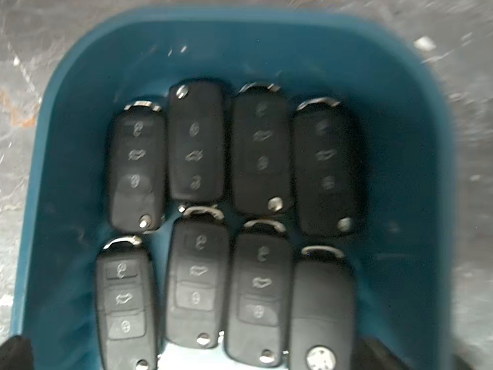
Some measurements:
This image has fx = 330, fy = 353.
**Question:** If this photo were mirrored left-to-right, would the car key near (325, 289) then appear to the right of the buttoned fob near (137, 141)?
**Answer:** No

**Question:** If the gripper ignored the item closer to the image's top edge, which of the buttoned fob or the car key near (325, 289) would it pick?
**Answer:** The car key

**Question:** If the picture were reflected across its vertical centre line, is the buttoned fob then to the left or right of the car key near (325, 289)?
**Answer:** Right

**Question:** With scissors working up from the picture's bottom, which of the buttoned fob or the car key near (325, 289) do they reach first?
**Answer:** The car key

